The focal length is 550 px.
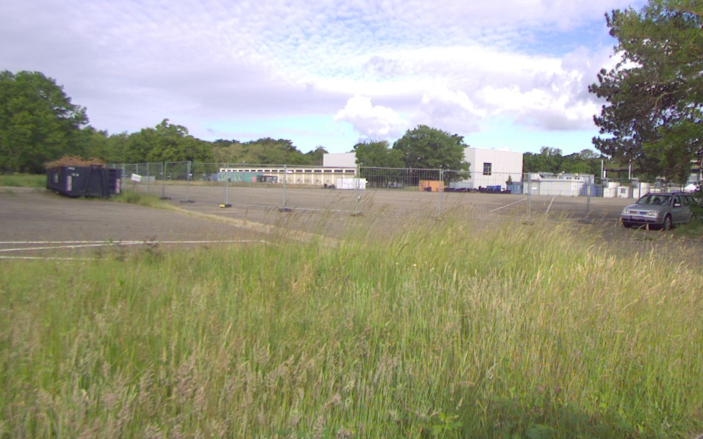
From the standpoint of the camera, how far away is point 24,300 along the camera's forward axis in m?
4.48

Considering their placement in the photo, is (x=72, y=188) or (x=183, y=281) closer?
(x=183, y=281)

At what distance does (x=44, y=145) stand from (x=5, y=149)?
34.1 feet

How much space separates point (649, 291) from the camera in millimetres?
6310

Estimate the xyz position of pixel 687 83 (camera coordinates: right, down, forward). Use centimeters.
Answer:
(1428, -555, 2151)

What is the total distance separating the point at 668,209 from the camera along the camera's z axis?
19498 millimetres

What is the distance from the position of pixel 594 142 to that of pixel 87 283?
24886 mm

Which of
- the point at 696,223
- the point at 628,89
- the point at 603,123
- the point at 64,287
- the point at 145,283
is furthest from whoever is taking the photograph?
the point at 603,123

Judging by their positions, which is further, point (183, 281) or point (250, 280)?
point (183, 281)

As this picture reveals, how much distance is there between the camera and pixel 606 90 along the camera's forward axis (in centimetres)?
2472

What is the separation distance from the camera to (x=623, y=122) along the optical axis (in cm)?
2381

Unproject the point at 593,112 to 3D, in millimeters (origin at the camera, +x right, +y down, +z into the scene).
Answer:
(12595, -5349, 26922)

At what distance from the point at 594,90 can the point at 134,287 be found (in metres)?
25.3

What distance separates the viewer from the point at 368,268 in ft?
19.0

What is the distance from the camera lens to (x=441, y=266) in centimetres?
555

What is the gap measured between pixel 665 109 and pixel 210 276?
1028 inches

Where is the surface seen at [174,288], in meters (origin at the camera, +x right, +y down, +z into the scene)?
(-1.69, 0.64, 5.56)

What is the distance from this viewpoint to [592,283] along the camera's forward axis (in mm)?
6571

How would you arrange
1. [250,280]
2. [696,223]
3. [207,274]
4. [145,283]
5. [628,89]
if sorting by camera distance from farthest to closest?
[628,89], [696,223], [207,274], [145,283], [250,280]

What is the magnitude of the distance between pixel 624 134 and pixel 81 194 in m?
26.3

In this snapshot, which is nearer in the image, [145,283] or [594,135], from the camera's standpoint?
[145,283]

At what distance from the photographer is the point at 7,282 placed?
15.8 feet

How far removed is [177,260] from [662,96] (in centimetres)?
2460
